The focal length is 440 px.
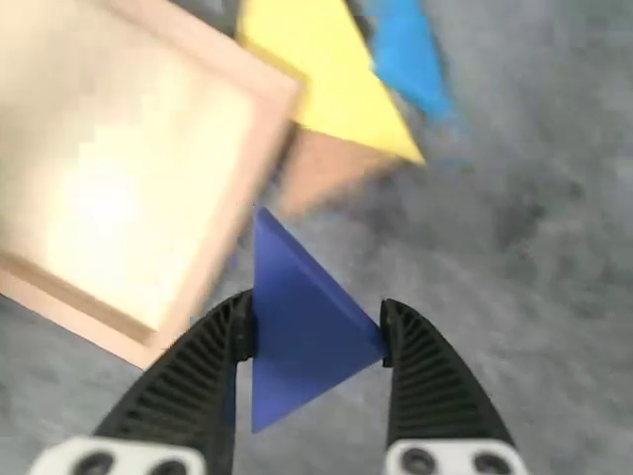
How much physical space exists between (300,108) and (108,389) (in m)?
0.138

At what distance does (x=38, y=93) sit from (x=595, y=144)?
200mm

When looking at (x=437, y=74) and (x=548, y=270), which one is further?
(x=548, y=270)

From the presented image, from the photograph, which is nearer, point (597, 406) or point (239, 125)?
point (239, 125)

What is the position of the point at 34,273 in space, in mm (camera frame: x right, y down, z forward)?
(-112, 14, 172)

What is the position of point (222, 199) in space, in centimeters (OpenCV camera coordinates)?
(-3.7, -1.3, 15.5)

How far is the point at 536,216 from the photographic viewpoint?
0.547 feet

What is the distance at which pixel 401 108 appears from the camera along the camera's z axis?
0.159 meters

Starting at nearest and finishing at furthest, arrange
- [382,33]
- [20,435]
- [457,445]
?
[457,445] → [382,33] → [20,435]

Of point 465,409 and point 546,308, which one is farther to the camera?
point 546,308

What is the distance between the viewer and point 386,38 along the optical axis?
14.0 centimetres

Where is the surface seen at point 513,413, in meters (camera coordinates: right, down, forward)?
(0.076, 0.071, 0.182)

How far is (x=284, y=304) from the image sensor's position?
0.353ft

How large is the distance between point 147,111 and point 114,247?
52 mm

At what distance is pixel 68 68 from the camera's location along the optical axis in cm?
15.6

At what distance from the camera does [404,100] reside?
15.9 cm

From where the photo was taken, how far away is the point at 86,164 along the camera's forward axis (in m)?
0.163

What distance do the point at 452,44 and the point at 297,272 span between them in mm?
104

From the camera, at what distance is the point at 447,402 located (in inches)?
3.43

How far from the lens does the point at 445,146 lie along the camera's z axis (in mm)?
163

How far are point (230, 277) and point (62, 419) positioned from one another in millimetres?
97

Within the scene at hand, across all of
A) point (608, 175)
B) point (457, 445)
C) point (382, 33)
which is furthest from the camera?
point (608, 175)

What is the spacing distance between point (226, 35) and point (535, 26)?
4.16 inches
